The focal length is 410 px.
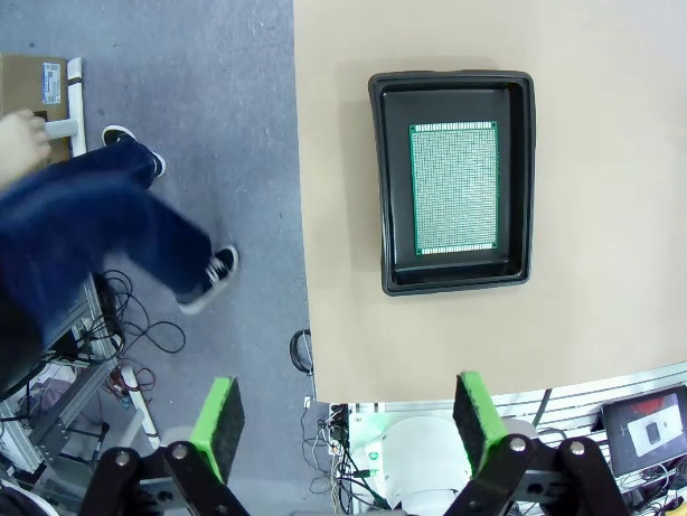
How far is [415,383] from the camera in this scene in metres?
0.431

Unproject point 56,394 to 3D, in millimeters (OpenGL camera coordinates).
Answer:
(-1247, -590, -1360)

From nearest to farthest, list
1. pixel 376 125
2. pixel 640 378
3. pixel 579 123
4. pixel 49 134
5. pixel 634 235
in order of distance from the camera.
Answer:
pixel 376 125 → pixel 579 123 → pixel 634 235 → pixel 640 378 → pixel 49 134

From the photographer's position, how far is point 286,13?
1.035m

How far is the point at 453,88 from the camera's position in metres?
0.314

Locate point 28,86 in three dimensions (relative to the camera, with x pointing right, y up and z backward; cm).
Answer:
(-98.7, 53.5, -89.5)

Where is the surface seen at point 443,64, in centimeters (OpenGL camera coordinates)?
(8.7, 16.8, -31.5)

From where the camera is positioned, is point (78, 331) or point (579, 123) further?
point (78, 331)

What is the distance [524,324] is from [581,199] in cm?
14.5

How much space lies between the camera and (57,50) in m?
1.053

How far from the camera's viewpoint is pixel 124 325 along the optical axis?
57.04 inches

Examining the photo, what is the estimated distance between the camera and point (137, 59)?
1.080m

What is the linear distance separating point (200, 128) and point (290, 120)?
11.32 inches

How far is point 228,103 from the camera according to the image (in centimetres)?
113.8

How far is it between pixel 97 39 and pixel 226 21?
1.593ft

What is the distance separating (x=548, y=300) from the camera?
39.1cm

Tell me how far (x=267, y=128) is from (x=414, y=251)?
930 mm

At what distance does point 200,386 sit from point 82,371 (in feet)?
1.673

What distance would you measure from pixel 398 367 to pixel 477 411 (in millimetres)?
321

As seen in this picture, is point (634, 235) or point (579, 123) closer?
point (579, 123)

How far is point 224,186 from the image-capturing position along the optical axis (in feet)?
4.050

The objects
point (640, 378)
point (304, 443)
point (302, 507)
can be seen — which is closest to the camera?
point (640, 378)

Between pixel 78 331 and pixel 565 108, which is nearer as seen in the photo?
pixel 565 108
